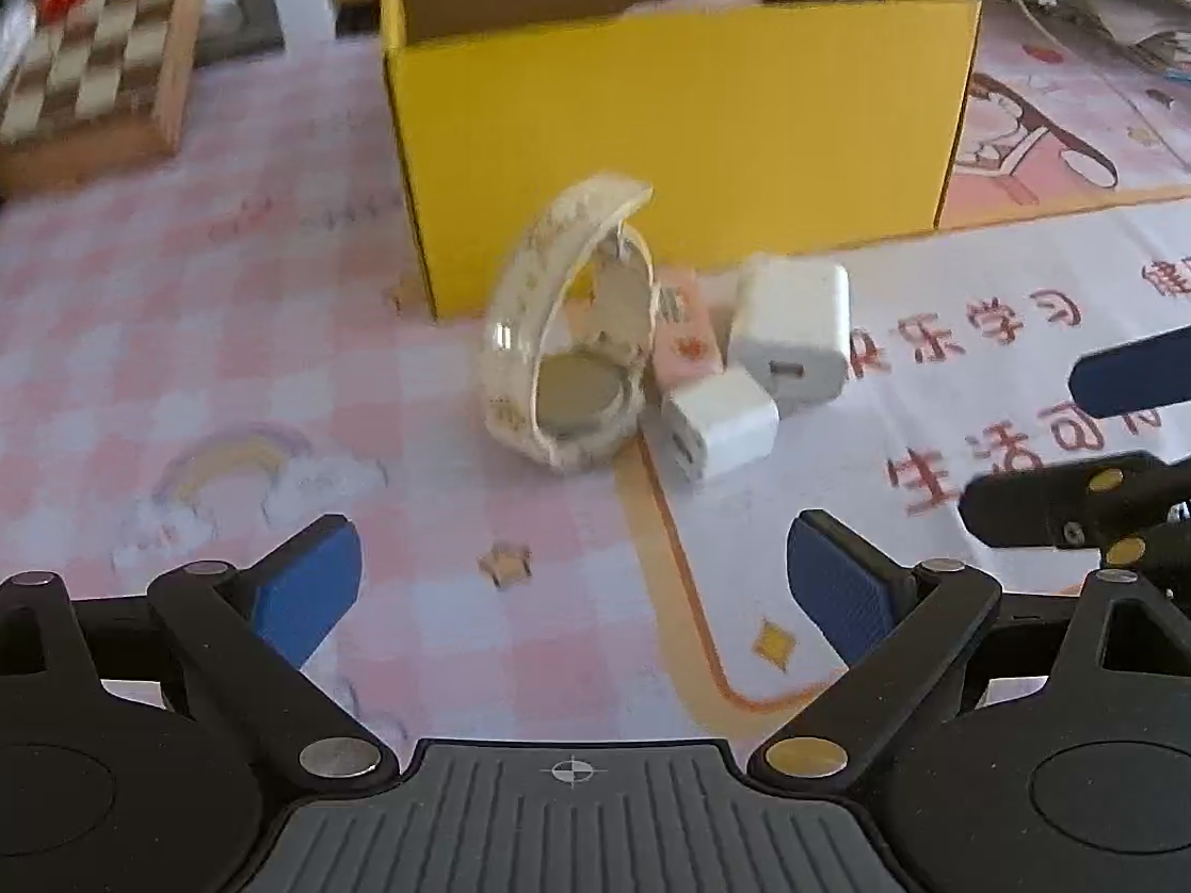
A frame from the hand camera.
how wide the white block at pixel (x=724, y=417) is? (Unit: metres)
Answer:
0.036
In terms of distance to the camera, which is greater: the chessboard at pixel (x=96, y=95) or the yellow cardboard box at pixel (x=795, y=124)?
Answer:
chessboard
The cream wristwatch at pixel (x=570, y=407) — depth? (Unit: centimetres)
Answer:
26.4
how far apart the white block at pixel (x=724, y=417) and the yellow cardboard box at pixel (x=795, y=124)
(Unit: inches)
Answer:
5.0
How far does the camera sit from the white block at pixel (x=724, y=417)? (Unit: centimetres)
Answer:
24.8
